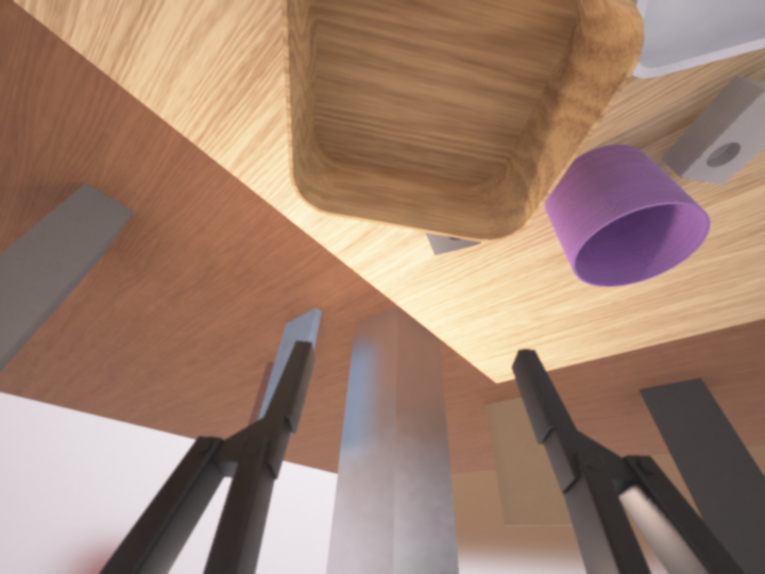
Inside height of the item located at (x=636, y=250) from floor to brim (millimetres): 84
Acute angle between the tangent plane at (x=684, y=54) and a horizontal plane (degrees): 87
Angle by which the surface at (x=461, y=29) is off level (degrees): 0
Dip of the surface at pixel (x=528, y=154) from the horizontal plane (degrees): 90
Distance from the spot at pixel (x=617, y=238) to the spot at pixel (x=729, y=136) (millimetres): 103
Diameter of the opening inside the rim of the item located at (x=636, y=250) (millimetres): 87
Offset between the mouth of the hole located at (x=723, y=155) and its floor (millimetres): 11
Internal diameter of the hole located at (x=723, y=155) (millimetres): 20
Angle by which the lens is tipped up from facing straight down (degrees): 50
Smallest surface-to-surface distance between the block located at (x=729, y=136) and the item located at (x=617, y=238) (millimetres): 8
